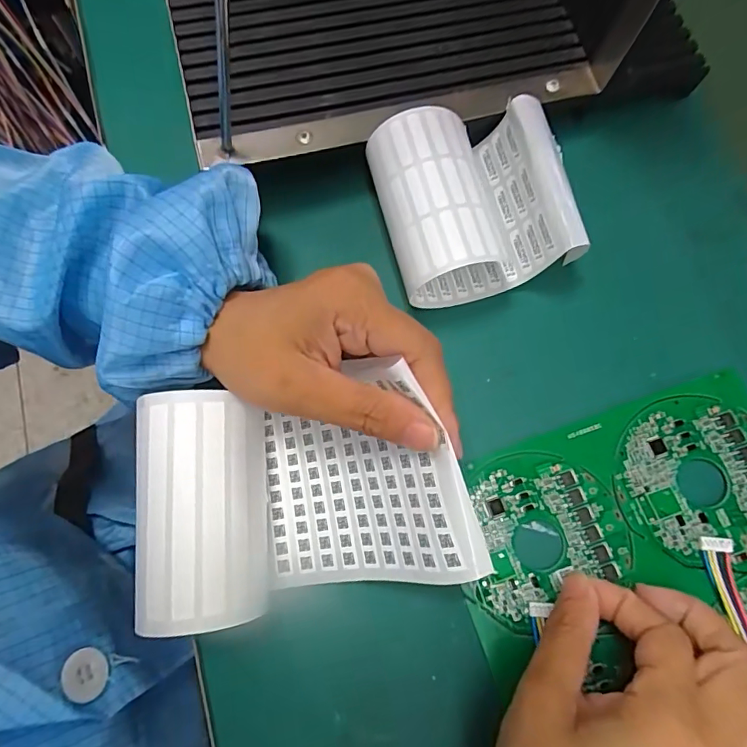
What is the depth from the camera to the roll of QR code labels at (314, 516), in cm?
20.3
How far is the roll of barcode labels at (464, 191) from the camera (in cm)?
24.9
